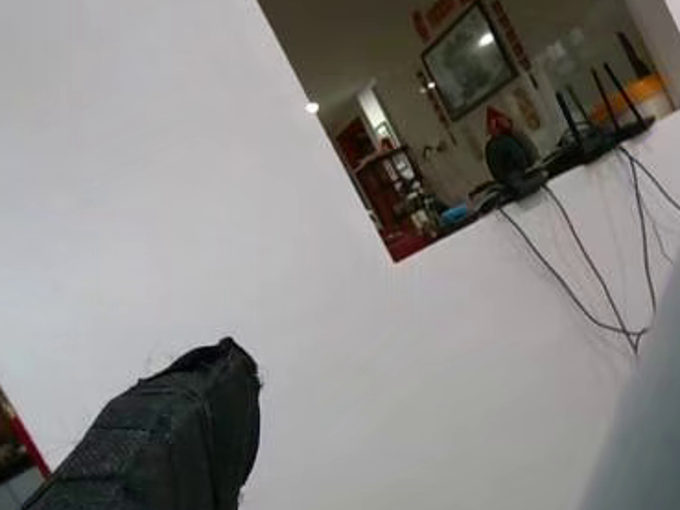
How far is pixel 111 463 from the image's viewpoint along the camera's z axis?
0.078m

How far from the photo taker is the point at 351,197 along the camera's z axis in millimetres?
1432

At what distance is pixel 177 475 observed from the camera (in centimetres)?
8.2

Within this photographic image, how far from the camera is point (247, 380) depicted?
0.338ft

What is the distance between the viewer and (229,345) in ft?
0.367
